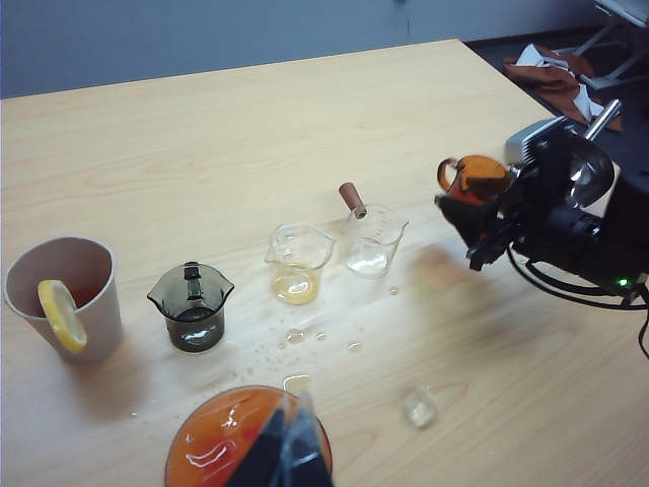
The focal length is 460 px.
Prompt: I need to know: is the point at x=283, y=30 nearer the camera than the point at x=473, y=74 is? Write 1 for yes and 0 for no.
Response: 0

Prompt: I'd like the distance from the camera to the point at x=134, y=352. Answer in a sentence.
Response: From the lens, the point at x=134, y=352 is about 40.7 cm away.

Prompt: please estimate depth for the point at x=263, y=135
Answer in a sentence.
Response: In camera coordinates, the point at x=263, y=135 has a depth of 63.4 cm.

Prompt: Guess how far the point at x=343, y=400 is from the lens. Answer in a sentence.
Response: The image puts the point at x=343, y=400 at a depth of 40.7 cm.

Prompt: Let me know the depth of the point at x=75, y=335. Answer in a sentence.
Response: The point at x=75, y=335 lies at roughly 30.5 cm from the camera.

